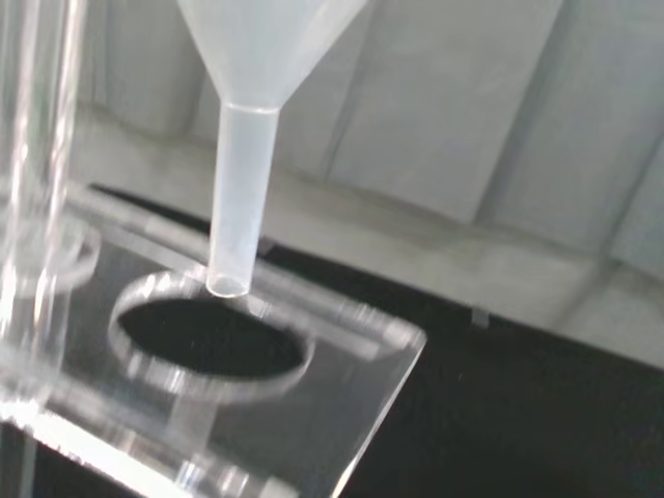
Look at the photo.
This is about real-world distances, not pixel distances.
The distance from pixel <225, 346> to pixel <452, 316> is 25.9 centimeters.
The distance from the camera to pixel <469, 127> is 92.9 centimeters.
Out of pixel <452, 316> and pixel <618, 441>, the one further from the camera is pixel <452, 316>.
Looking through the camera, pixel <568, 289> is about 104.2 centimeters away.
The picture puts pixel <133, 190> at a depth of 113.5 centimeters.
